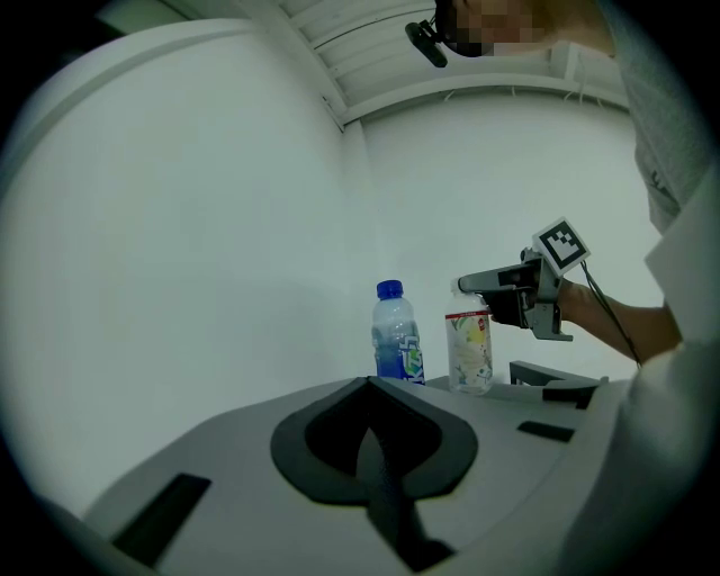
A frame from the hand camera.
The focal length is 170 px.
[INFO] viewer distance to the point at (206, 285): 22.7cm
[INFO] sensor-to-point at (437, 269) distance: 63.0cm
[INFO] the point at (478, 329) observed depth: 22.2cm
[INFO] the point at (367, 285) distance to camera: 66.9cm
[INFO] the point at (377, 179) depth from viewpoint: 83.0cm
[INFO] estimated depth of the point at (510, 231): 54.3cm
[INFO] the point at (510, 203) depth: 55.7cm
